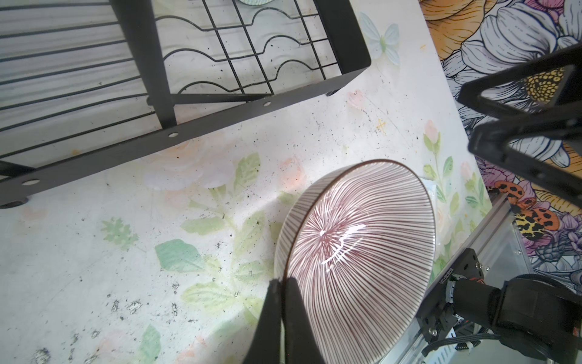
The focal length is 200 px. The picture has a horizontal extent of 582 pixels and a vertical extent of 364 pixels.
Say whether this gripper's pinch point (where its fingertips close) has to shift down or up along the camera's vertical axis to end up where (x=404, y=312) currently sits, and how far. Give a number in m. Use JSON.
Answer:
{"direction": "down", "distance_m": 0.035}

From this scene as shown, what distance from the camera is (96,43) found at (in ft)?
0.68

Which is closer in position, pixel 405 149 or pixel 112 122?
pixel 112 122

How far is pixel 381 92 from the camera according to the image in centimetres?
37.4

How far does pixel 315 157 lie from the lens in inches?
11.90

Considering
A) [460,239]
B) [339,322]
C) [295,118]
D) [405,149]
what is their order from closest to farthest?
[339,322], [295,118], [405,149], [460,239]

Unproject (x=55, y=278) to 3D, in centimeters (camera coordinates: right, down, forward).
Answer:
(-20.3, 8.5, 18.1)

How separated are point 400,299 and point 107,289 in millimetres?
255

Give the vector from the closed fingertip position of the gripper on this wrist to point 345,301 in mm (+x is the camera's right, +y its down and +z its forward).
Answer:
(44, 32, 50)

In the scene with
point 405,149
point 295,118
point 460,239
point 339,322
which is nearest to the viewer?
point 339,322

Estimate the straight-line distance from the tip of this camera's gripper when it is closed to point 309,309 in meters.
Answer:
0.05

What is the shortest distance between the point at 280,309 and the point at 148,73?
0.12 meters

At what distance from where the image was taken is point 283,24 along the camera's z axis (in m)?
0.29

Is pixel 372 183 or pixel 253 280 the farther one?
pixel 253 280

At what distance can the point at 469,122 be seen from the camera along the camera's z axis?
51.6 centimetres

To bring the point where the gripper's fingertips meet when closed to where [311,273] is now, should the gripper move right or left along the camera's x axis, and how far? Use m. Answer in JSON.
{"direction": "right", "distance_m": 0.020}

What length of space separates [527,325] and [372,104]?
1.175ft

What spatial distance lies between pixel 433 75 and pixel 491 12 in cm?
15.5

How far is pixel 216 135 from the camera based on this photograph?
250mm

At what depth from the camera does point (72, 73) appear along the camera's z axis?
19.9 centimetres

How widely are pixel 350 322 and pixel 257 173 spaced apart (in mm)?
178

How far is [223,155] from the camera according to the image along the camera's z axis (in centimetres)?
25.0

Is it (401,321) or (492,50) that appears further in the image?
(492,50)

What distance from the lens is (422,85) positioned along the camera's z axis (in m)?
0.42

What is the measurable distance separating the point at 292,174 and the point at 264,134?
0.06m

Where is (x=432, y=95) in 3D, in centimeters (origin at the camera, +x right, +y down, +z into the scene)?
(31.5, -15.8, 43.5)

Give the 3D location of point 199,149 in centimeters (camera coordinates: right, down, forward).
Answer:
(-9.9, -2.8, 24.0)
